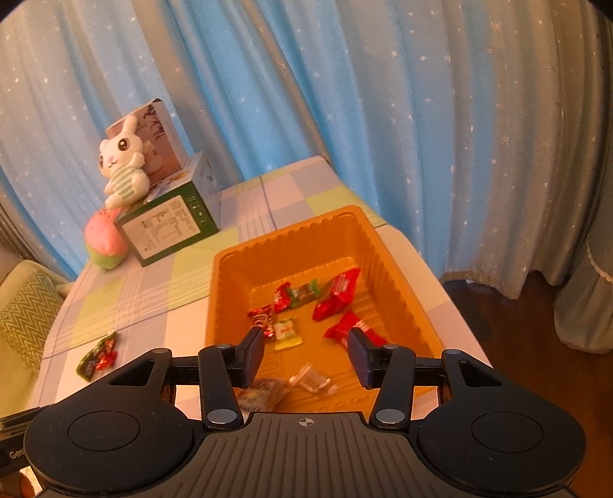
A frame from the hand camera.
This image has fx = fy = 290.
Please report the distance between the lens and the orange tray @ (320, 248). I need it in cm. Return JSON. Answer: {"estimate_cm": 41}
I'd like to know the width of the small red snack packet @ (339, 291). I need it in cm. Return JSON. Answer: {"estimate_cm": 3}
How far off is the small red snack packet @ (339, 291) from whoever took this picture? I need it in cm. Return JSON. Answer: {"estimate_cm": 32}
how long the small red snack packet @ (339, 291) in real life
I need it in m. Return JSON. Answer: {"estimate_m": 0.07}
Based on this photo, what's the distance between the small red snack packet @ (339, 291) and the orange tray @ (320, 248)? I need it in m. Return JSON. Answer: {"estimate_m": 0.11}
